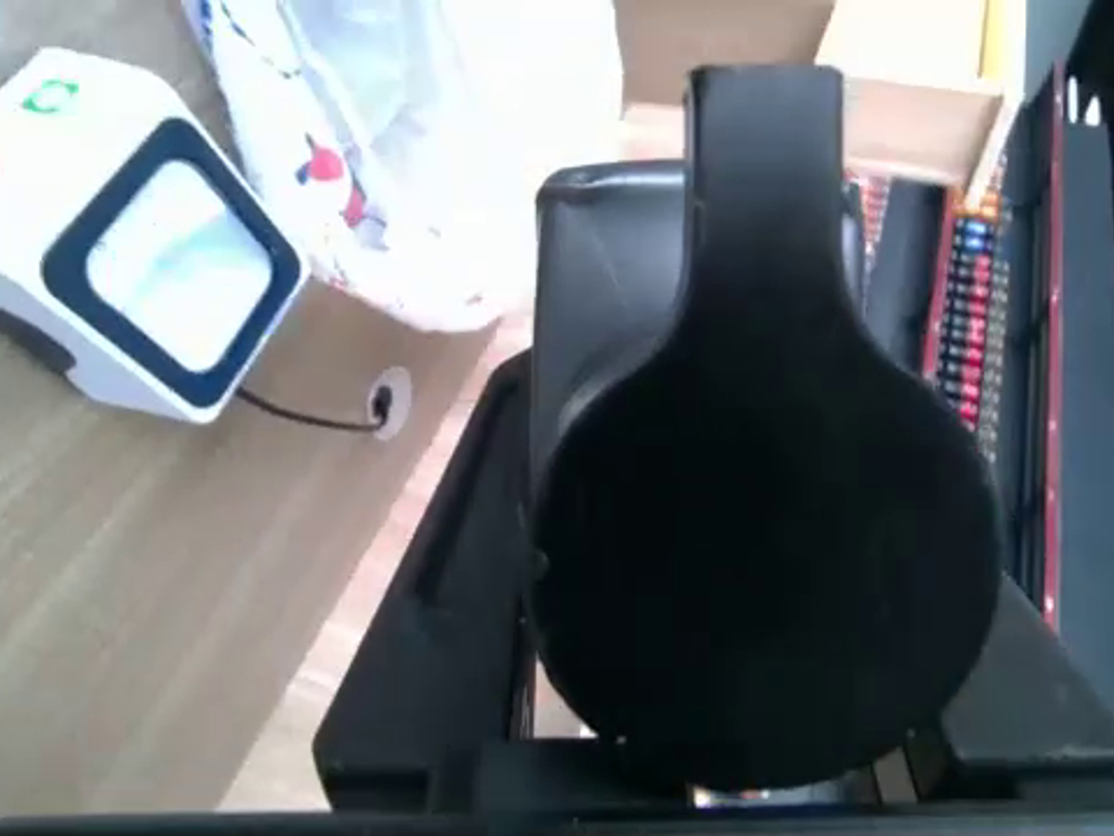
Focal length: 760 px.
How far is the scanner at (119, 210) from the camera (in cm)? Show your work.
True size ~ 9.3 cm
Opposite edges: (33, 327), (191, 115)
Size in the image = sqrt((191 - 33)**2 + (327 - 115)**2) = 264 px
Depth = focal length * true size / size in the image = 760 * 9.3 / 264 = 26.8 cm
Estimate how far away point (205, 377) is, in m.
0.303
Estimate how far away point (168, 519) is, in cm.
39.1
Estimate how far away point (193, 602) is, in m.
0.420
